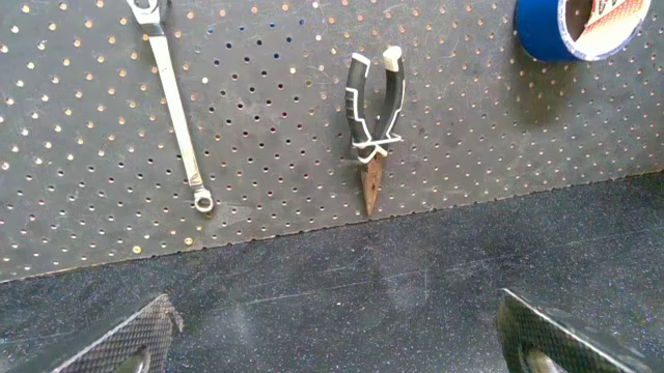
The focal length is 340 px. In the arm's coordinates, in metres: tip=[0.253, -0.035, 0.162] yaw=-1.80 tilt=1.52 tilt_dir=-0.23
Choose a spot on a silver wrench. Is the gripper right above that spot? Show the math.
Silver wrench: at (178, 109)
Where the gripper would land: below the image
Gap right in the image: about -0.141 m
Gap up in the image: about 0.213 m
Image right, in the arm's axes = (cos(yaw), sin(yaw)) = (cos(-1.80), sin(-1.80)) = (-0.227, -0.974)
Image up, in the arm's axes = (-sin(yaw), cos(yaw)) = (0.974, -0.227)
Move = gap right * image right + gap up * image up = -0.141 * (-0.227, -0.974) + 0.213 * (0.974, -0.227) = (0.239, 0.089) m
New position = tip + move = (0.253, -0.035) + (0.239, 0.089) = (0.492, 0.054) m
Length of the move = sqrt(0.239^2 + 0.089^2) = 0.255 m
Lined up (within 0.02 m)? 0.255 >= 0.02, so no
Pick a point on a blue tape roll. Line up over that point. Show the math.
Blue tape roll: at (576, 25)
Where the gripper would land: below the image
Gap right in the image: about 0.228 m
Gap up in the image: about 0.309 m
Image right, in the arm's axes = (cos(yaw), sin(yaw)) = (cos(-1.80), sin(-1.80)) = (-0.227, -0.974)
Image up, in the arm's axes = (-sin(yaw), cos(yaw)) = (0.974, -0.227)
Move = gap right * image right + gap up * image up = 0.228 * (-0.227, -0.974) + 0.309 * (0.974, -0.227) = (0.249, -0.292) m
New position = tip + move = (0.253, -0.035) + (0.249, -0.292) = (0.502, -0.327) m
Length of the move = sqrt(0.249^2 + (-0.292)^2) = 0.384 m
Lined up to begin with (within 0.02 m)? 0.384 >= 0.02, so no
